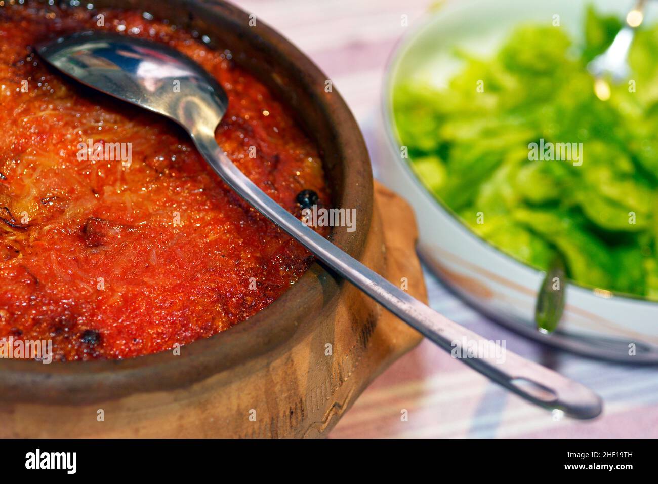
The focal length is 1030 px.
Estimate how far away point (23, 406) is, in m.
0.258
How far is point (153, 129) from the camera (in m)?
0.329
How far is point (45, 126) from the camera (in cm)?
31.7
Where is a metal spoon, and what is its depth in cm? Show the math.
Location: (203, 115)
Edge pixels: (69, 36), (594, 415)
Apparent span = √((594 - 69)² + (415 - 36)²) = 648 px
Physical span ≈ 19.9 cm
Distance from the camera = focal length · physical span / apparent span = 1030 · 19.9 / 648 = 31.6 cm
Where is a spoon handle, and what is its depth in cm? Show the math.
Location: (416, 310)
Edge pixels: (192, 135), (593, 415)
Apparent span = √((593 - 192)² + (415 - 135)²) = 489 px
Physical span ≈ 13.2 cm
Distance from the camera = focal length · physical span / apparent span = 1030 · 13.2 / 489 = 27.8 cm
